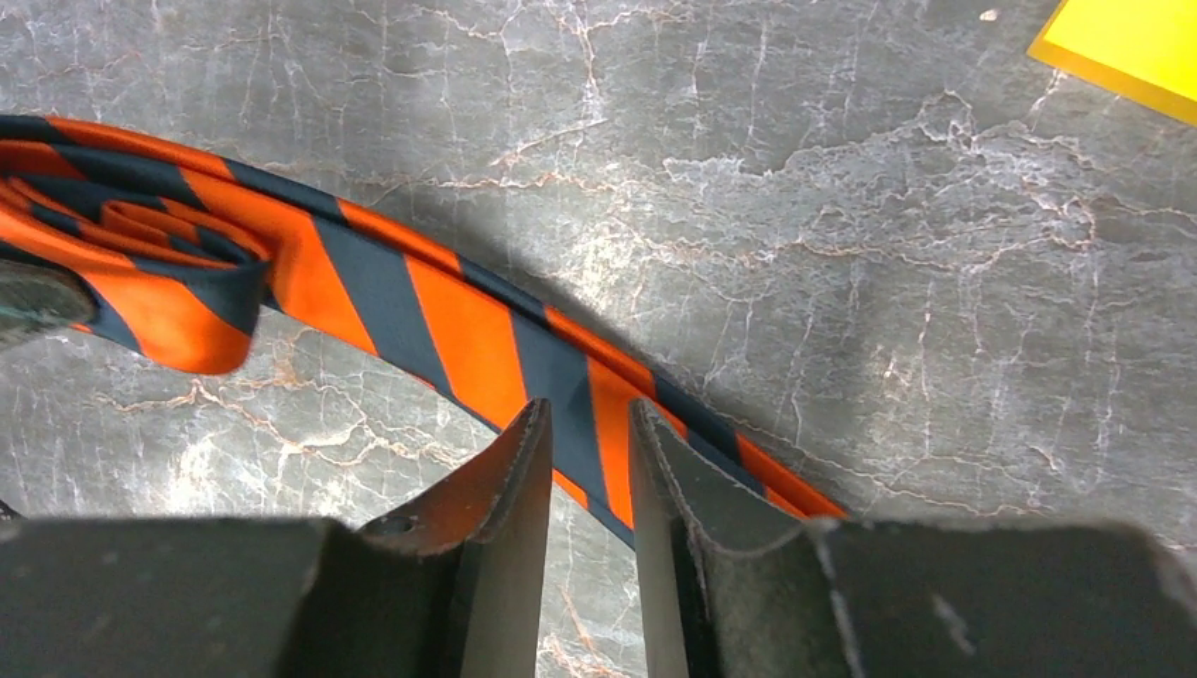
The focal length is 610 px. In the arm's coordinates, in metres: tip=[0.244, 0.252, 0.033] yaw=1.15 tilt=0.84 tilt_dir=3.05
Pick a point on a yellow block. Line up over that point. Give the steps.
Yellow block: at (1120, 43)
Going straight down, the gripper lands at: (605, 399)
Offset right in the picture ≈ 0.105 m
Offset up in the picture ≈ 0.077 m
Picture right, in the arm's axes = (cos(yaw), sin(yaw)) = (cos(1.15), sin(1.15)) = (0.408, 0.913)
Picture up, in the arm's axes = (-sin(yaw), cos(yaw)) = (-0.913, 0.408)
Move = offset right · picture right + offset up · picture up = 0.105 · (0.408, 0.913) + 0.077 · (-0.913, 0.408) = (-0.027, 0.127) m
New position = tip + move = (0.244, 0.252) + (-0.027, 0.127) = (0.217, 0.379) m
Distance to move = √((-0.027)² + 0.127²) = 0.130 m
Lined up before the move (within 0.02 m)? 0.130 ≥ 0.02, so no
